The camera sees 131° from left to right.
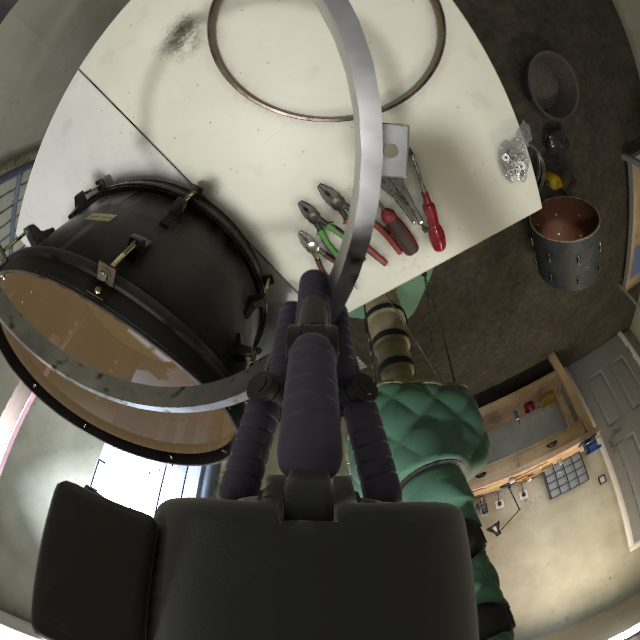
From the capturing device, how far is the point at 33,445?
1.203 m

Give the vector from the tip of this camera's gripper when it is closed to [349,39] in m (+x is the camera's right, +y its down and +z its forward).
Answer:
(0.012, -0.080, -0.080)

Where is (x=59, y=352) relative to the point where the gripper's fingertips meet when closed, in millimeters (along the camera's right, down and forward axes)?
(-235, 32, 44)

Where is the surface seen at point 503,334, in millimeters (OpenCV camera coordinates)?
(1358, 107, 1766)

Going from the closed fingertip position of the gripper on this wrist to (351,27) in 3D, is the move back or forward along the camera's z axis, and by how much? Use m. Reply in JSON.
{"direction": "back", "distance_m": 0.083}

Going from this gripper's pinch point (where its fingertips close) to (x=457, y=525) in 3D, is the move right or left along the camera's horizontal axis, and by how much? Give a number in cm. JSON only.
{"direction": "right", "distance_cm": 3.0}

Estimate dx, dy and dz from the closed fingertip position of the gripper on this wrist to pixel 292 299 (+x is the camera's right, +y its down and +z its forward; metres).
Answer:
(-0.055, -0.041, 0.459)

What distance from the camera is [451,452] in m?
0.494

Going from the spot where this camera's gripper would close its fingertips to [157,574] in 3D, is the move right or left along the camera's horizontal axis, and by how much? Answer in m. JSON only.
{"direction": "left", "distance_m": 0.027}

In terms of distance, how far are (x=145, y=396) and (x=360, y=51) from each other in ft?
0.819

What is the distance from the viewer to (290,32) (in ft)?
0.829

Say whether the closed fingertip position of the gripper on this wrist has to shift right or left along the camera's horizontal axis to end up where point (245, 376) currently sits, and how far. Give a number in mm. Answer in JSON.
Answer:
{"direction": "left", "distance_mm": 45}

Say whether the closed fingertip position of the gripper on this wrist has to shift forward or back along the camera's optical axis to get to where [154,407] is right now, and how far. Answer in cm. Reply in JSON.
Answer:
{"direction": "forward", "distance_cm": 5.3}

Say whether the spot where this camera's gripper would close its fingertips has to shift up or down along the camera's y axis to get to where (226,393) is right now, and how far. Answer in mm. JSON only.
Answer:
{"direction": "down", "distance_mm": 51}

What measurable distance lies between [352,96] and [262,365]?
0.147 meters

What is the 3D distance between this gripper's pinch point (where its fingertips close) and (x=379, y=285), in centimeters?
45.6

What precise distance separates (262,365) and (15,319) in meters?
0.243

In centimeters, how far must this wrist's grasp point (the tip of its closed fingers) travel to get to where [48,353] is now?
24.7

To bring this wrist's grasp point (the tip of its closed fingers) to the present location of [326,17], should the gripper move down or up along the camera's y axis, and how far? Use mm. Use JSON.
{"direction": "up", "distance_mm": 97}

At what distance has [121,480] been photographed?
0.921 metres
